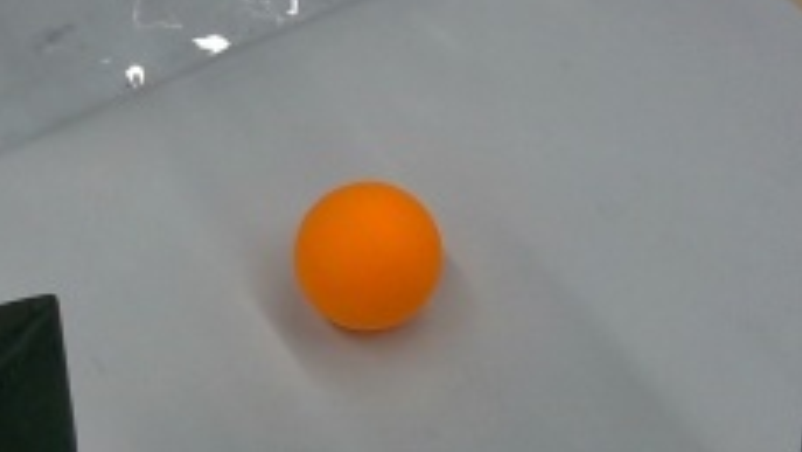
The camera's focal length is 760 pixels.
### What width must the gripper clear to close on the orange ball located at <365, 254>? Report lengths in inches. Digits only.
1.5

